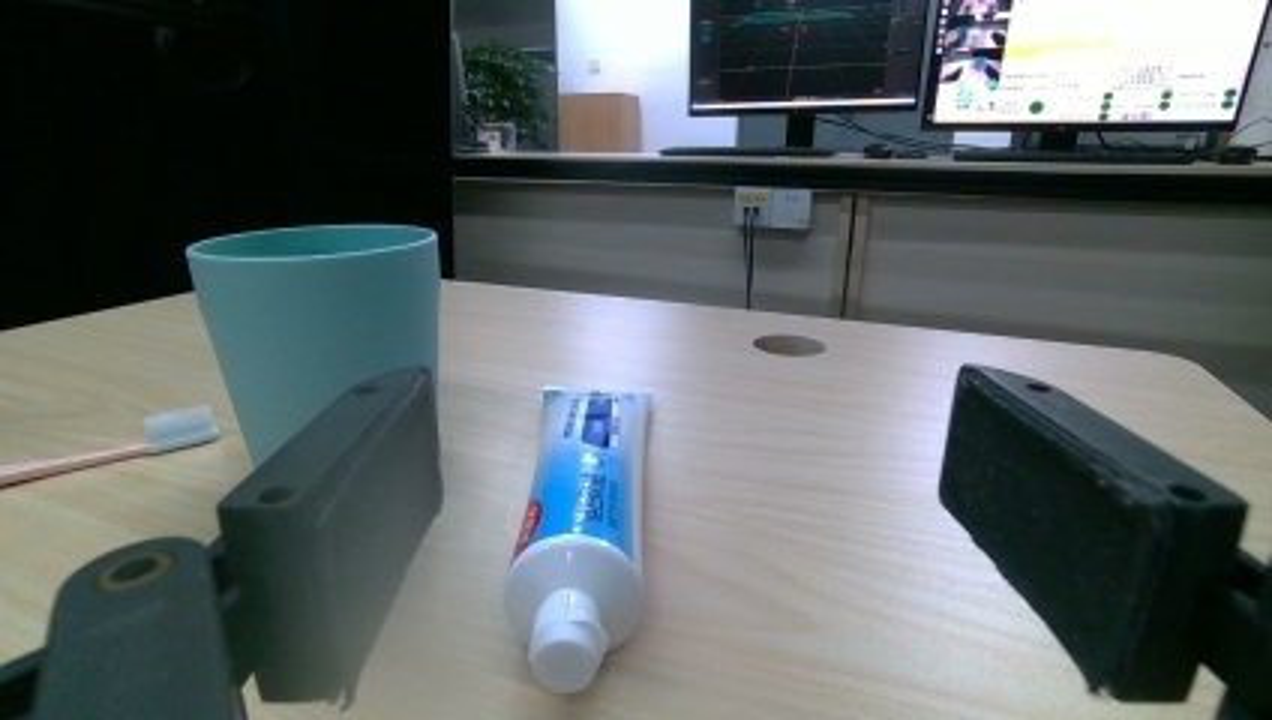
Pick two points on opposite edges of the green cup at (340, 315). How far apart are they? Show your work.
Actual size ≈ 7.9 cm
Edges: (217, 357), (439, 283)
Size in pixels = √((439 - 217)² + (357 - 283)²) = 234 px
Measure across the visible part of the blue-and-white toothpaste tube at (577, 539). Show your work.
Actual size ≈ 3.3 cm
Edges: (521, 538), (641, 542)
Size in pixels = √((641 - 521)² + (542 - 538)²) = 120 px
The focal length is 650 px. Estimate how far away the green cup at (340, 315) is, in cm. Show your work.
Distance = focal length × actual size / size in pixels = 650 × 7.9 / 234 = 21.9 cm
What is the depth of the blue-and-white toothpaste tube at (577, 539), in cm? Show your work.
Distance = focal length × actual size / size in pixels = 650 × 3.3 / 120 = 17.9 cm
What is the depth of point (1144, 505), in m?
0.055
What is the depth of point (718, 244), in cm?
150.0
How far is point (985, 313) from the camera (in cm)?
136.3
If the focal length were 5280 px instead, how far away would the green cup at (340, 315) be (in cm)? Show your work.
Distance = focal length × actual size / size in pixels = 5280 × 7.9 / 234 = 178.3 cm
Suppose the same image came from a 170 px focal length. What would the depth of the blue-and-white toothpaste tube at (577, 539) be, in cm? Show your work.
Distance = focal length × actual size / size in pixels = 170 × 3.3 / 120 = 4.7 cm
